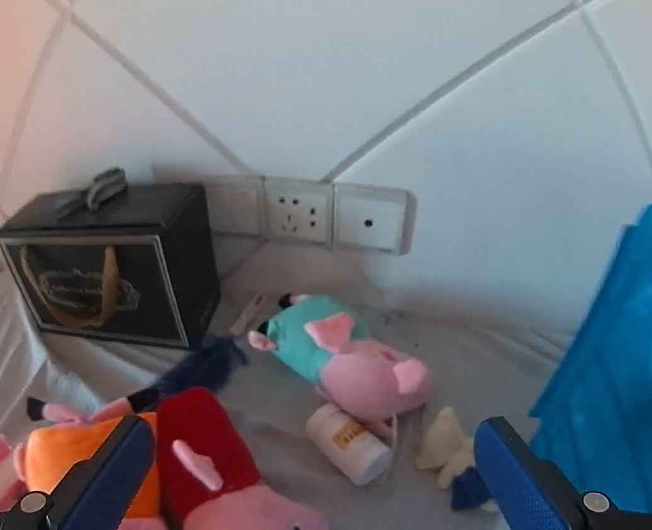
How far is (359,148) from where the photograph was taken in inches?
15.70

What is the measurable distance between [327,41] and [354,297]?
312mm

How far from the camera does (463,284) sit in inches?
18.14

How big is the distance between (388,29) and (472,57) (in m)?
0.086

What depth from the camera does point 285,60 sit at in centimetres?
35.7

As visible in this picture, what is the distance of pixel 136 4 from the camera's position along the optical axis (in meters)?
0.328

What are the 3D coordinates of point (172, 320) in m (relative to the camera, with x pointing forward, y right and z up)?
(0.405, -0.171, -0.059)

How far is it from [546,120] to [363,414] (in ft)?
1.146

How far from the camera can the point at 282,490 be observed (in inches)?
11.92

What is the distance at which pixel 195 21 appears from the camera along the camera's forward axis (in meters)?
0.340

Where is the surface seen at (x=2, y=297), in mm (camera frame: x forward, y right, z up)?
(511, -573, -40)

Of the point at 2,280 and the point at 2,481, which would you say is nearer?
the point at 2,481

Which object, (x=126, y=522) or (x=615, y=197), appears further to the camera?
(x=615, y=197)

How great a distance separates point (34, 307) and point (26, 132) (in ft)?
0.876

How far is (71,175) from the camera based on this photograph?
464 mm

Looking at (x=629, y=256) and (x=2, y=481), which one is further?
(x=2, y=481)

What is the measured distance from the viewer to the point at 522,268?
0.432 meters
